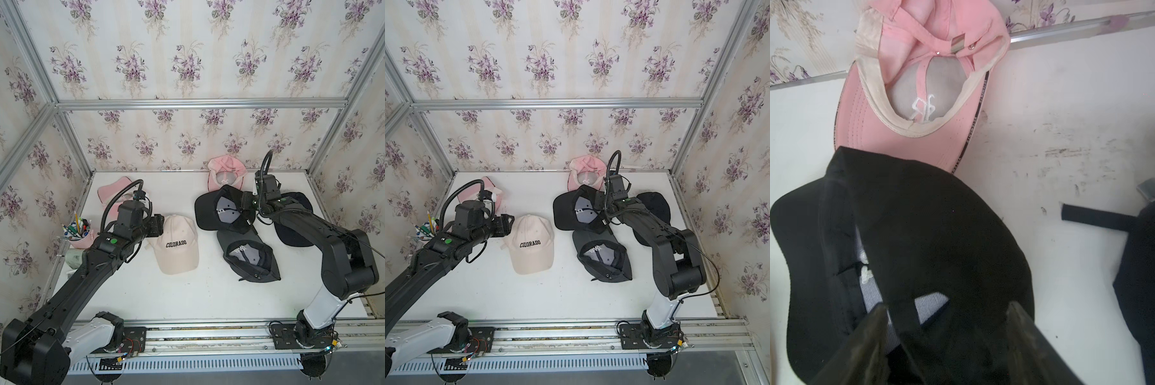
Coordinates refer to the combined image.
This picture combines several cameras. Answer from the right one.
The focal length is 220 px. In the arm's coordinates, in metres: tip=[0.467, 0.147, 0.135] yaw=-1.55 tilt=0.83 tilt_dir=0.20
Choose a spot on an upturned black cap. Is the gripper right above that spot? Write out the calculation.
Upturned black cap: pixel (933, 216)
Going straight down, the gripper lands at: (956, 303)
Error right in the picture ≈ -0.012 m
Error up in the picture ≈ 0.048 m
Picture right, in the arm's axes = (cos(yaw), sin(yaw)) = (cos(-1.55), sin(-1.55)) = (0.021, -1.000)
Picture up, in the arm's axes = (-sin(yaw), cos(yaw)) = (1.000, 0.021)
Move = error right × picture right + error up × picture up = -0.012 × (0.021, -1.000) + 0.048 × (1.000, 0.021) = (0.048, 0.013) m
New position = tip + move = (0.467, 0.147) + (0.048, 0.013) = (0.515, 0.160) m
Length of the move = √(0.048² + 0.013²) = 0.050 m
Lined up (within 0.02 m)? 0.050 ≥ 0.02, so no
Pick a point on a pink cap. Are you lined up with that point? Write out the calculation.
Pink cap: pixel (916, 83)
Going straight down, the gripper lands at: (956, 303)
Error right in the picture ≈ -0.058 m
Error up in the picture ≈ 0.239 m
Picture right, in the arm's axes = (cos(yaw), sin(yaw)) = (cos(-1.55), sin(-1.55)) = (0.021, -1.000)
Picture up, in the arm's axes = (-sin(yaw), cos(yaw)) = (1.000, 0.021)
Move = error right × picture right + error up × picture up = -0.058 × (0.021, -1.000) + 0.239 × (1.000, 0.021) = (0.238, 0.063) m
New position = tip + move = (0.467, 0.147) + (0.238, 0.063) = (0.705, 0.210) m
Length of the move = √(0.238² + 0.063²) = 0.246 m
Lined up (within 0.02 m)? 0.246 ≥ 0.02, so no
